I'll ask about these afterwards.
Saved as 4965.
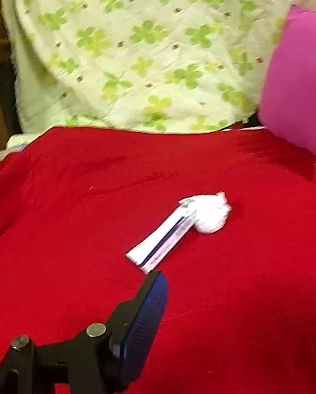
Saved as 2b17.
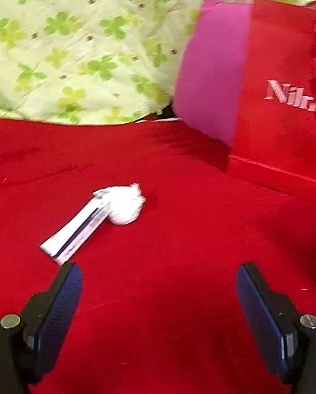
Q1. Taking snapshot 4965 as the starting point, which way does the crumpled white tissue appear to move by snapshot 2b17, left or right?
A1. Left.

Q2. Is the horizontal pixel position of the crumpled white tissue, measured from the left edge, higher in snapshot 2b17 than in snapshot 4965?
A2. No.

